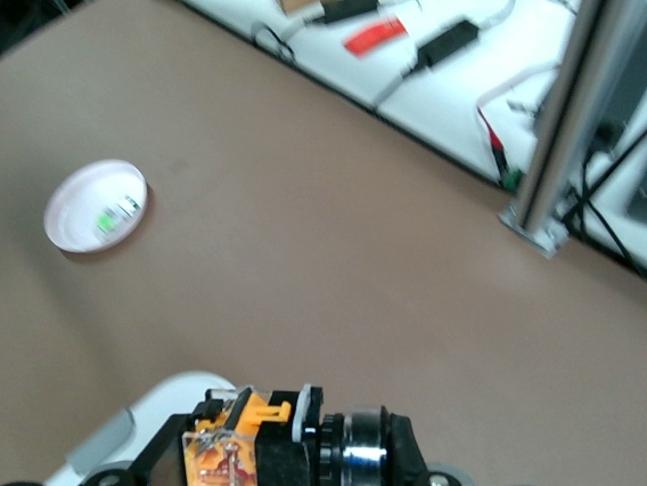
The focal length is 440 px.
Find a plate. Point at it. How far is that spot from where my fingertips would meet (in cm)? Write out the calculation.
Where the fingertips would meet: at (291, 436), depth ~ 16.4 cm
Plate: at (96, 208), depth ~ 76.4 cm
Forward = object depth - fingertip depth = 76.4 - 16.4 = 60.0 cm
Right of the fingertips ~ -38.0 cm
Down from the fingertips ~ -17.7 cm
Straight-line distance = sqrt(forward**2 + right**2 + down**2) = sqrt(60.0**2 + (-38.0)**2 + (-17.7)**2) = 73.2 cm
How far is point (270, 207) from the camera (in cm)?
69.4
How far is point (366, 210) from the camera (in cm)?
65.6
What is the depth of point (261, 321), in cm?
60.2
